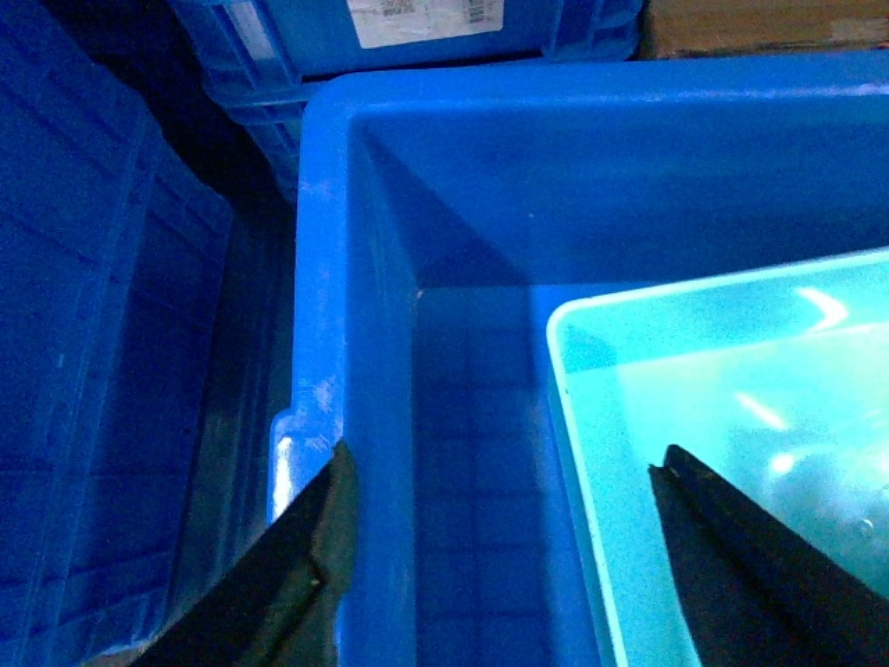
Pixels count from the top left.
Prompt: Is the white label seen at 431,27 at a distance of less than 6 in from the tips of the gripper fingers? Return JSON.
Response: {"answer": false}

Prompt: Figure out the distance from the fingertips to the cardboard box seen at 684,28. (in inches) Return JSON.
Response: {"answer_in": 15.7}

